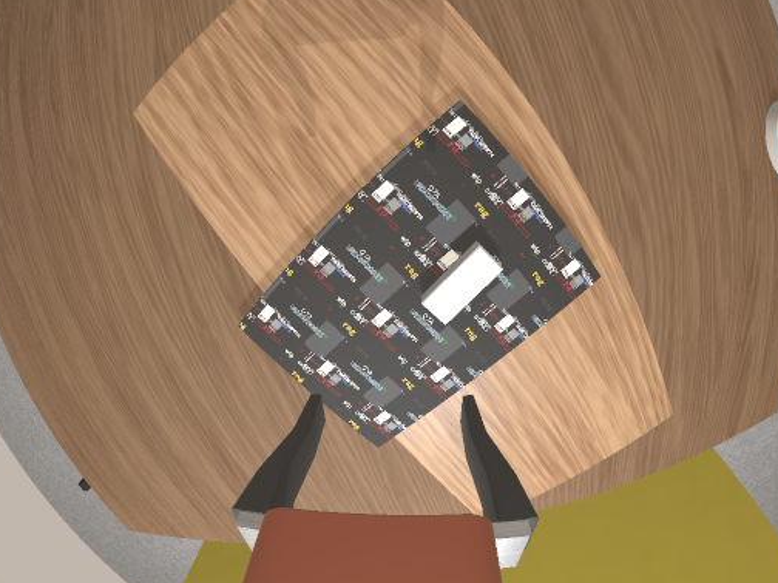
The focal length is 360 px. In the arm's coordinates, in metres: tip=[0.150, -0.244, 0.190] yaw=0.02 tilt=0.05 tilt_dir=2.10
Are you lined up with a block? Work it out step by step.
Block: pixel (460, 283)
Going straight down, the gripper lands at: (405, 309)
Gap right in the image ≈ 0.040 m
Gap up in the image ≈ 0.027 m
Image right, in the arm's axes = (cos(yaw), sin(yaw)) = (cos(0.02), sin(0.02)) = (1.000, 0.020)
Image up, in the arm's axes = (-sin(yaw), cos(yaw)) = (-0.020, 1.000)
Move = gap right · image right + gap up · image up = 0.040 · (1.000, 0.020) + 0.027 · (-0.020, 1.000) = (0.039, 0.028) m
Target = tip + move = (0.150, -0.244) + (0.039, 0.028) = (0.189, -0.216) m
Distance to move = √(0.039² + 0.028²) = 0.048 m
Lined up (within 0.02 m)? 0.048 ≥ 0.02, so no
